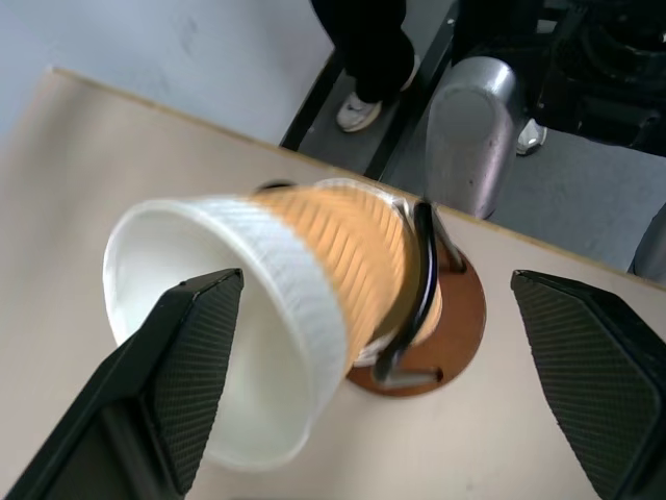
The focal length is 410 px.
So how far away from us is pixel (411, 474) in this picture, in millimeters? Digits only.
227

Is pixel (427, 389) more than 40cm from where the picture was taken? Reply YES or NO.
NO

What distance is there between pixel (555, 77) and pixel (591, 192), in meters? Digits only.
0.717

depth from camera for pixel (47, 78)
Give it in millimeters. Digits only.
483

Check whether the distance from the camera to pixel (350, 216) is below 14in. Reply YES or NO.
YES

